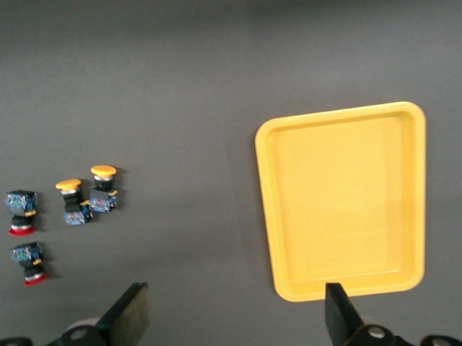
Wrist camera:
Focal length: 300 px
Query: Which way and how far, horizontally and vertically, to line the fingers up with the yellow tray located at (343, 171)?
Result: Right: 6.8 inches, up: 1.8 inches
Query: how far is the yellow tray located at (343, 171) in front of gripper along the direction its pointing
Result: ~14.1 inches
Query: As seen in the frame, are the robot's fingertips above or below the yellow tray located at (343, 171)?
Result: Below
